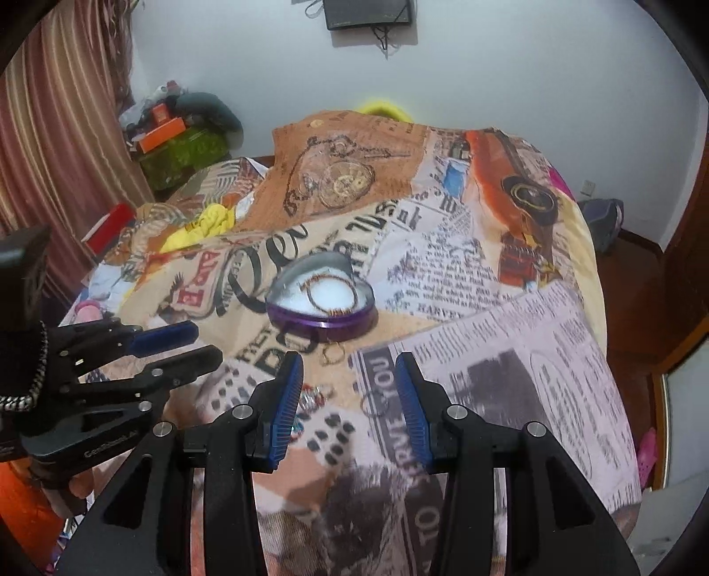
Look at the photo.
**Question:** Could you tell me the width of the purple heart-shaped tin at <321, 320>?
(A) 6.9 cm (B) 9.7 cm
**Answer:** (B)

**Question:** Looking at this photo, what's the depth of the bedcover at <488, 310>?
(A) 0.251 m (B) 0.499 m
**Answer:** (A)

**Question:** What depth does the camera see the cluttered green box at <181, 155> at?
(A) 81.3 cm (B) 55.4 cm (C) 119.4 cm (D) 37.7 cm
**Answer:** (C)

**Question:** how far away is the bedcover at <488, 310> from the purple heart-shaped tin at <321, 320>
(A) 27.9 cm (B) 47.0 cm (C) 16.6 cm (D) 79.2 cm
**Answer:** (C)

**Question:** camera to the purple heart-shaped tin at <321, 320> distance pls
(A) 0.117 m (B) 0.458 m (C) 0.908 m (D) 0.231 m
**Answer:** (D)

